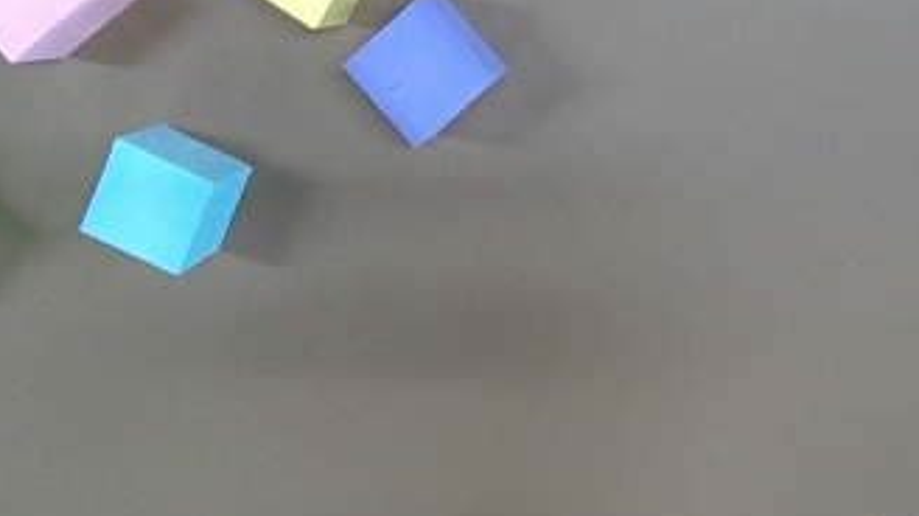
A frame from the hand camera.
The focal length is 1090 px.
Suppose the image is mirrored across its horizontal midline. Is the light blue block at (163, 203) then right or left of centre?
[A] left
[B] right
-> [A] left
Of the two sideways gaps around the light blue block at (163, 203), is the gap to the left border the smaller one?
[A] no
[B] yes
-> [B] yes
